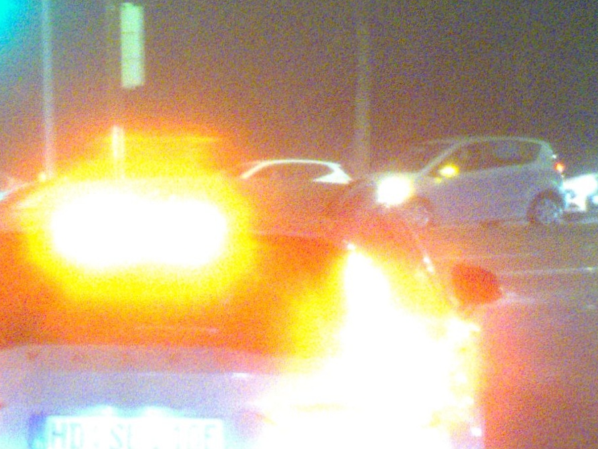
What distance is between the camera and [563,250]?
3027cm

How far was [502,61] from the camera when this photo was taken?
2643 inches

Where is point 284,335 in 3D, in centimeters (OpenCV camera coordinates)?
(-4, 31, 646)

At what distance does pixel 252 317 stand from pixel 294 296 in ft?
1.91

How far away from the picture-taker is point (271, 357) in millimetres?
6113

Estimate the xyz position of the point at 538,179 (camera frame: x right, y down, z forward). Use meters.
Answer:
(3.93, -0.74, 37.90)

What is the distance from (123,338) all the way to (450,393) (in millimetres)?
941

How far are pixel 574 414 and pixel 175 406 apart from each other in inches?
301

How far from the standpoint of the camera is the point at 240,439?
19.6 ft

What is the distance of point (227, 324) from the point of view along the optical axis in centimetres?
637

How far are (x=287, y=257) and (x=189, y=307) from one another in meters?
0.29

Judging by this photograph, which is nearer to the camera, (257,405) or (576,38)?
(257,405)

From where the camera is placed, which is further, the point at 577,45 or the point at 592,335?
the point at 577,45

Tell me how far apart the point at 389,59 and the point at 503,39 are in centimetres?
1304

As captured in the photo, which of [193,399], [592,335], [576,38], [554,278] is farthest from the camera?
[576,38]

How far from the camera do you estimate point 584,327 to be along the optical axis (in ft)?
61.7

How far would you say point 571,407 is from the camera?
13659mm

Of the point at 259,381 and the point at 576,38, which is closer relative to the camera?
the point at 259,381

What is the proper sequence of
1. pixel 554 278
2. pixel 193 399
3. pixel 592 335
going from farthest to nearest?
1. pixel 554 278
2. pixel 592 335
3. pixel 193 399

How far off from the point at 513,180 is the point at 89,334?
1249 inches

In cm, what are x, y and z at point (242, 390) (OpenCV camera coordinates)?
(-15, 43, 594)

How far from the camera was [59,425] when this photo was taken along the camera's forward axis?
6.01m

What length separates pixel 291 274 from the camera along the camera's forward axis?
6146mm
